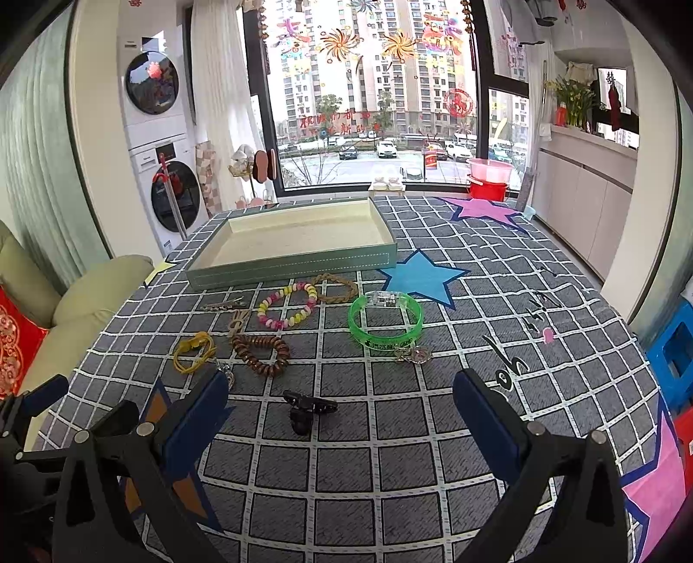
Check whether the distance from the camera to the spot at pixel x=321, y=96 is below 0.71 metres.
no
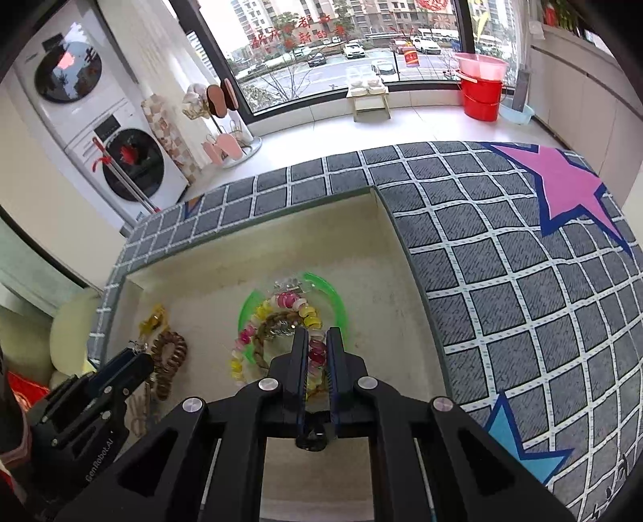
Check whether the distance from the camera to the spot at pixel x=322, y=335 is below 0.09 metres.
no
